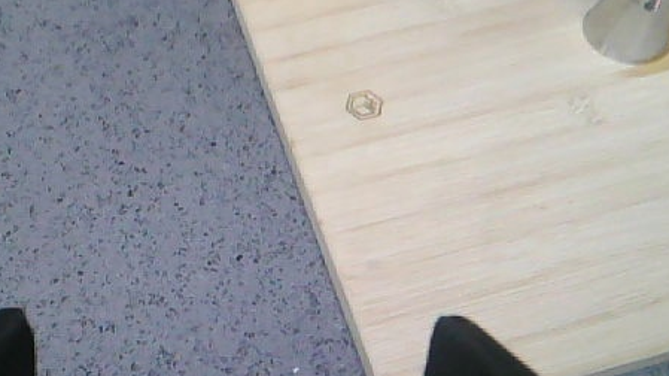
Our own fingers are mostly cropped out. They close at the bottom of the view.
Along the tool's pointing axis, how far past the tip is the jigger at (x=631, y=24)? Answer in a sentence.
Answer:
In the pointing direction, the distance still to close between the jaws and the jigger at (x=631, y=24) is 242 mm.
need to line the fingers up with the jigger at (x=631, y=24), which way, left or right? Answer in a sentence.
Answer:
In this image, the jigger at (x=631, y=24) sits on the gripper's right.
